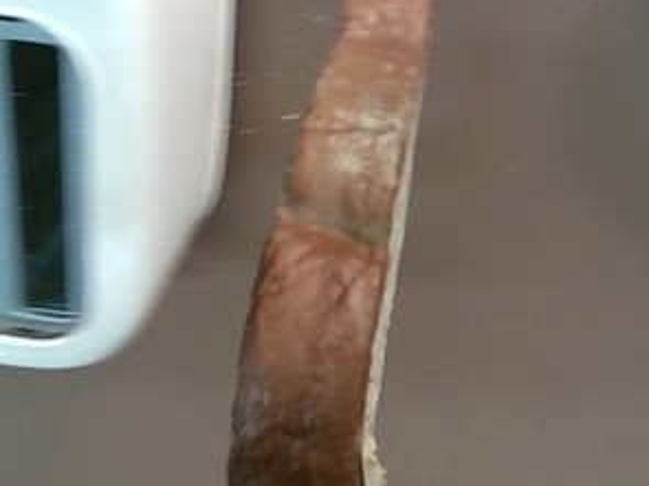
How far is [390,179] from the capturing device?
0.138 m

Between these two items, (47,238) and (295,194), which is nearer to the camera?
(295,194)

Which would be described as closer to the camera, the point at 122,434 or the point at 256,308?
the point at 256,308

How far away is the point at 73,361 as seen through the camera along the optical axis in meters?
0.394

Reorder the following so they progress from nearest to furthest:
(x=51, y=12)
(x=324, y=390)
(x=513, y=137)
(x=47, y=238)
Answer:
(x=324, y=390)
(x=51, y=12)
(x=47, y=238)
(x=513, y=137)

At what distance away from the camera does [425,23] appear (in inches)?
6.30

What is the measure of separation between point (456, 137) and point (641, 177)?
0.113 meters

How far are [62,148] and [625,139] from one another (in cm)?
31.4

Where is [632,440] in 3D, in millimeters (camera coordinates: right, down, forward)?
(214, 136, 596)

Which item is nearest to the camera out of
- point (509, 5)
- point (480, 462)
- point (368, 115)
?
point (368, 115)

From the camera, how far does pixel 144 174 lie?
35.5 centimetres

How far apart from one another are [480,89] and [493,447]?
266 millimetres

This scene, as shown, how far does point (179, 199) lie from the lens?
0.417 metres

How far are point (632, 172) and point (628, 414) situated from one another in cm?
18.2

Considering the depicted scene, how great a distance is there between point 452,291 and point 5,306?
27.7 cm

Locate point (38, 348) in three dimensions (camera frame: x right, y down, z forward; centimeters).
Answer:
(-12.6, 4.6, 38.8)

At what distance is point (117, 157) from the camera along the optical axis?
34.3cm

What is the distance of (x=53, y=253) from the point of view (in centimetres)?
38.3

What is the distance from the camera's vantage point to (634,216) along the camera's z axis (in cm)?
51.2

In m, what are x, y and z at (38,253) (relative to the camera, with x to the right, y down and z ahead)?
(-0.125, 0.004, 0.380)

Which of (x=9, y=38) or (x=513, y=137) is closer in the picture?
(x=9, y=38)

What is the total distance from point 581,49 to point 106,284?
284 millimetres

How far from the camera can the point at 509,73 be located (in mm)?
475
